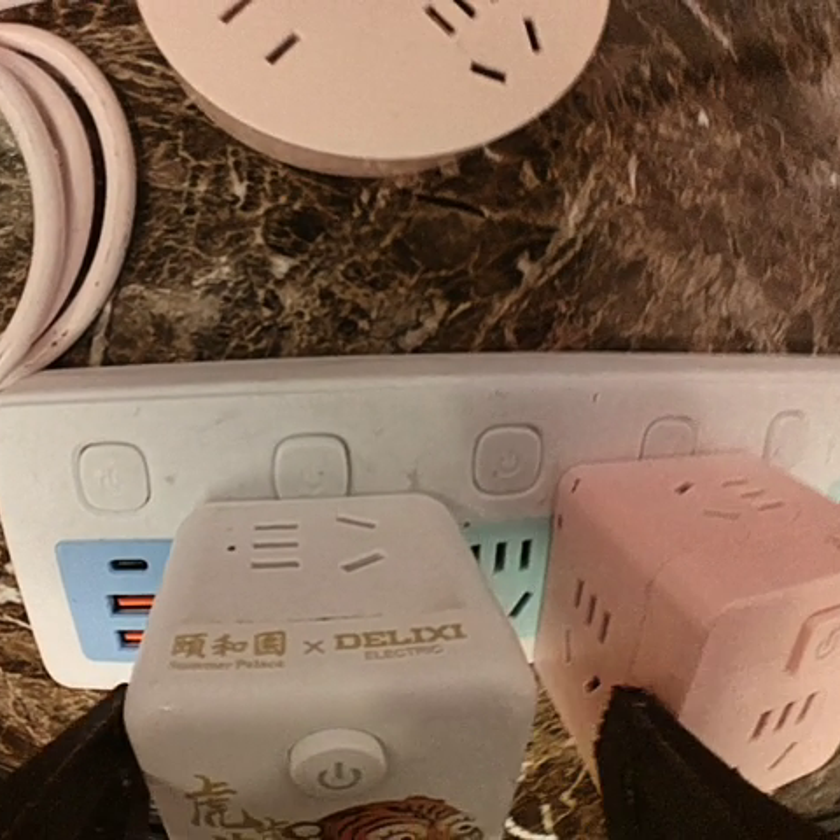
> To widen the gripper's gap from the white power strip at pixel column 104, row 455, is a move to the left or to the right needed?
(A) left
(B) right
B
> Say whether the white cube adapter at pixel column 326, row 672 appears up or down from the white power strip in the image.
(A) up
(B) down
B
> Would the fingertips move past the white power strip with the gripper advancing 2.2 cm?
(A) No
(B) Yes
A
